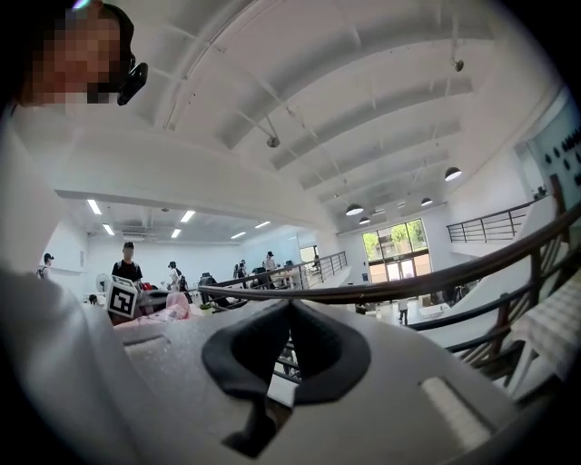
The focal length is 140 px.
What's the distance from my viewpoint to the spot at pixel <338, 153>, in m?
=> Around 3.513 metres.
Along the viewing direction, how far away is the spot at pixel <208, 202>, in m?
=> Around 2.023 metres.
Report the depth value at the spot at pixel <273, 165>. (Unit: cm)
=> Around 364.7 centimetres.
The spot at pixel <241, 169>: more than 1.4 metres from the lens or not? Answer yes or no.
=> Yes.
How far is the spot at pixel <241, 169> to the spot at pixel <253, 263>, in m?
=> Around 5.275 metres.
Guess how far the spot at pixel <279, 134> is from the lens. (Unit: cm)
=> Around 262.5 centimetres.
